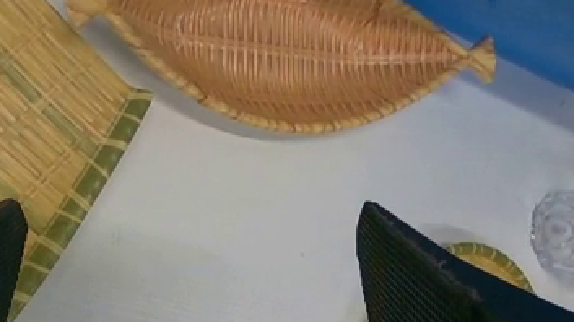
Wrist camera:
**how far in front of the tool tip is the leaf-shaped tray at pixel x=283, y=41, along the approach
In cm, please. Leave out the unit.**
21.8

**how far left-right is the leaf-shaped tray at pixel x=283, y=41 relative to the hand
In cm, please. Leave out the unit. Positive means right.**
4.8

